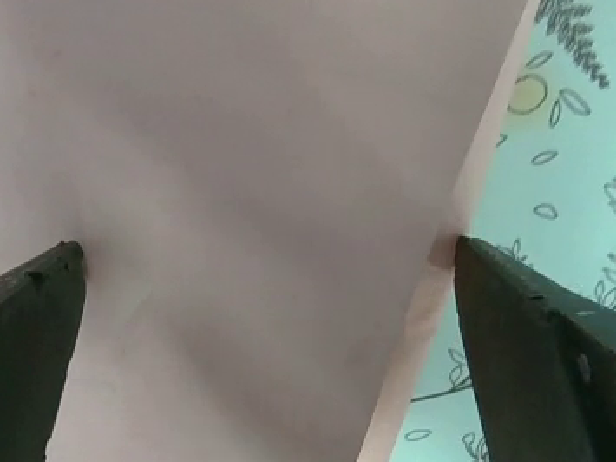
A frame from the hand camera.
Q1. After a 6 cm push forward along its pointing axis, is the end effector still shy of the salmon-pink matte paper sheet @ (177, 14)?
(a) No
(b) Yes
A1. a

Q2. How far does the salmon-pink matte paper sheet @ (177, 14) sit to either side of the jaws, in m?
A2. 0.019 m left

